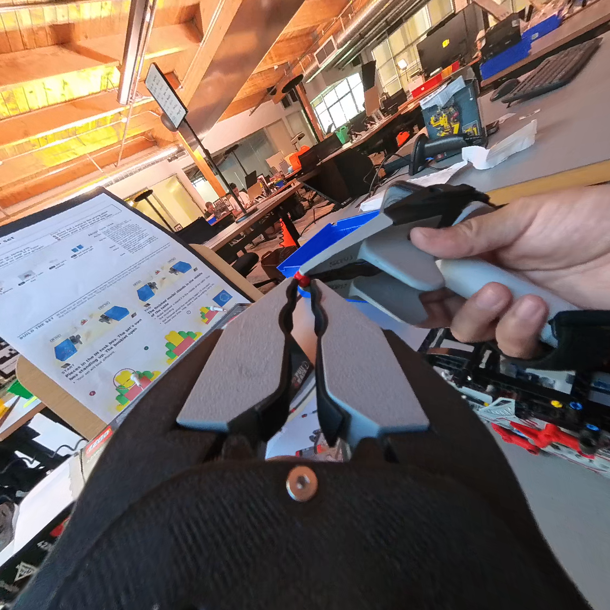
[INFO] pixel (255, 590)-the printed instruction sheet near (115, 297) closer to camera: pixel (255, 590)
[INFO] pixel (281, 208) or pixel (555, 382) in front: pixel (555, 382)
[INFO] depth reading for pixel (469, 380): 20 cm
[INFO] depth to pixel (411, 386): 7 cm
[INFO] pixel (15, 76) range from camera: 298 cm
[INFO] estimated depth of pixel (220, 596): 4 cm
